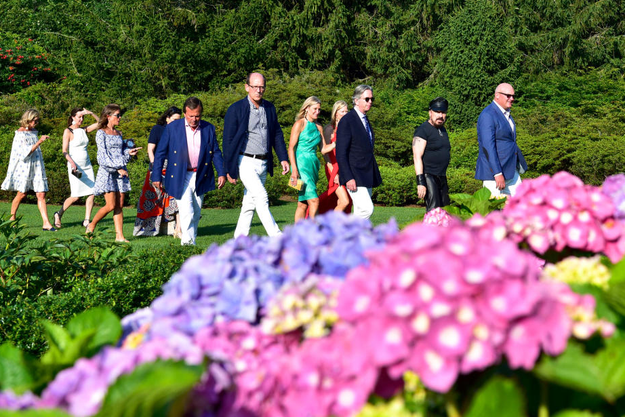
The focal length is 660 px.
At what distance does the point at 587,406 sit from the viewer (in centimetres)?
125

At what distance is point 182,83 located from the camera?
25.4 metres

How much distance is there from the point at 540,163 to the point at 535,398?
15.5 metres

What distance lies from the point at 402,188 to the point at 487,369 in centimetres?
1404

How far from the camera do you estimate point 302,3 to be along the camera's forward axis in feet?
92.0

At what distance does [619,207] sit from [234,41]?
25.3 metres

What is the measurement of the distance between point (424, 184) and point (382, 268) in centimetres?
582

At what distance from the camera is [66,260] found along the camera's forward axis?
191 inches

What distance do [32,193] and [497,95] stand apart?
12721 mm

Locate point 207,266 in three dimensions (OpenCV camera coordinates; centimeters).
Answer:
(-24, 13, 151)

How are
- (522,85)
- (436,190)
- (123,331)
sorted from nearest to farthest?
1. (123,331)
2. (436,190)
3. (522,85)

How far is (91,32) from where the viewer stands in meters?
26.9

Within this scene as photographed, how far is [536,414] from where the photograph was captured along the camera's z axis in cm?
124

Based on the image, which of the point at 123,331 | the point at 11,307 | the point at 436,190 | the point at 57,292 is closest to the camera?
the point at 123,331

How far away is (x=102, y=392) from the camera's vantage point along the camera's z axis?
113cm

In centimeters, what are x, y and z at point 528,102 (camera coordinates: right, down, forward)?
(775, -382, 2352)

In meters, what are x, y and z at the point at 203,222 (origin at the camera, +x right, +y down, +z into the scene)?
(-1.99, 0.26, 11.94)

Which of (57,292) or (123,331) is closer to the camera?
(123,331)

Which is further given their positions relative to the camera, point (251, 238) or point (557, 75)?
point (557, 75)

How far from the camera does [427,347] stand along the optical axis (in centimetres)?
104

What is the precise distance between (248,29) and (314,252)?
26.1 meters

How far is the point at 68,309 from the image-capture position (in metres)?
4.01

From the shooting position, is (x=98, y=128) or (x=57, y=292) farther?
(x=98, y=128)
